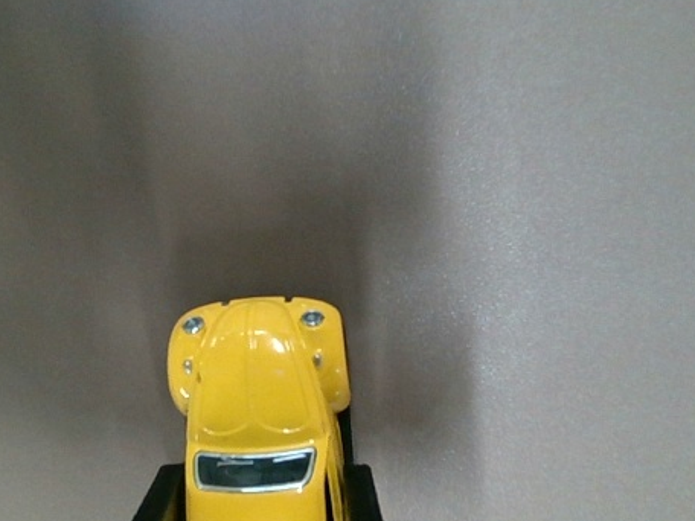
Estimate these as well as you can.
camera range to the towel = no towel in this image
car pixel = 259,476
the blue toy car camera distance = no blue toy car visible
